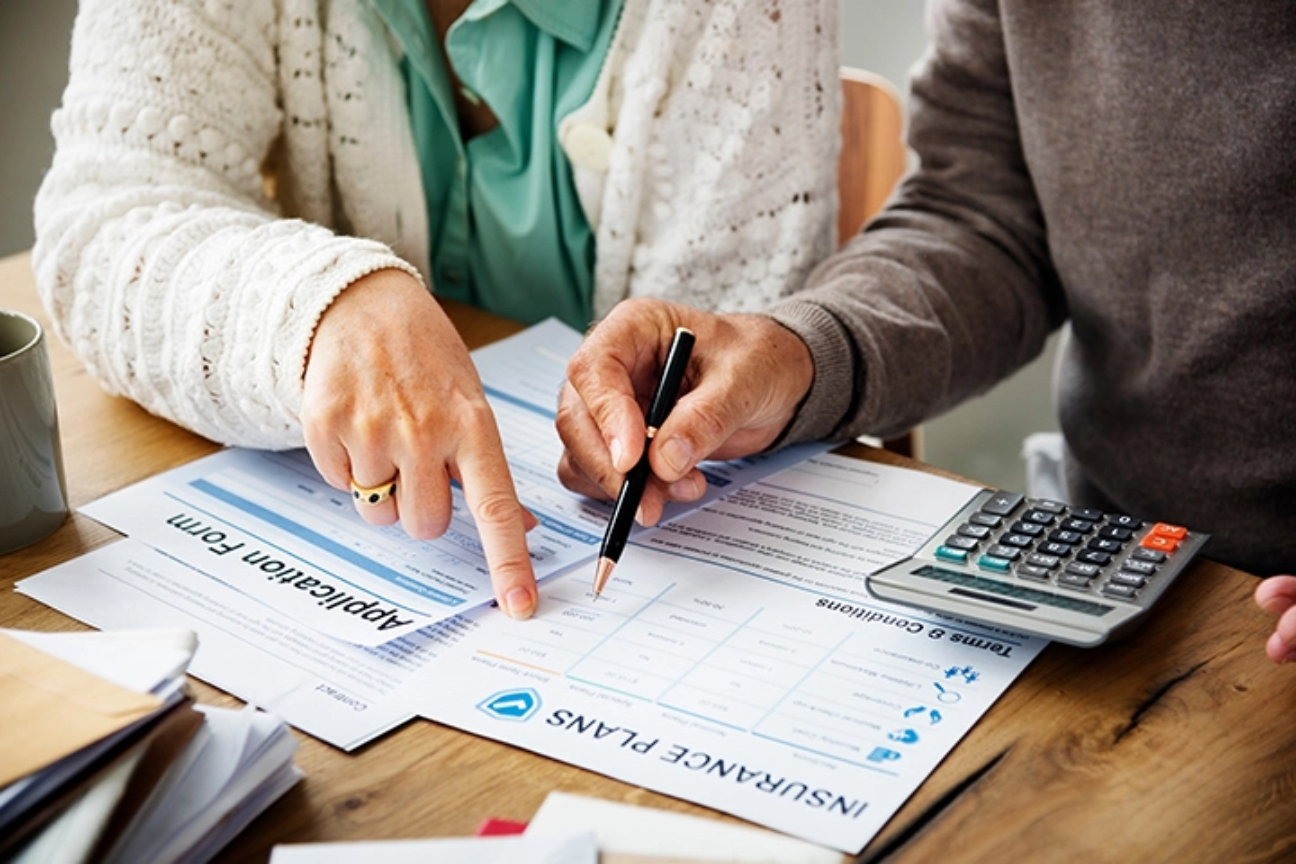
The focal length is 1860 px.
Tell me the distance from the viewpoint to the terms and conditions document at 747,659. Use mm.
799 millimetres
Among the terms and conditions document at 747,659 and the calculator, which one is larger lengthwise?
the terms and conditions document
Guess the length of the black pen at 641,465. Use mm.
134 millimetres
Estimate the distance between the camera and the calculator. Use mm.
826 millimetres
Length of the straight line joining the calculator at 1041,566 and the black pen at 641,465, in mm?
195 millimetres
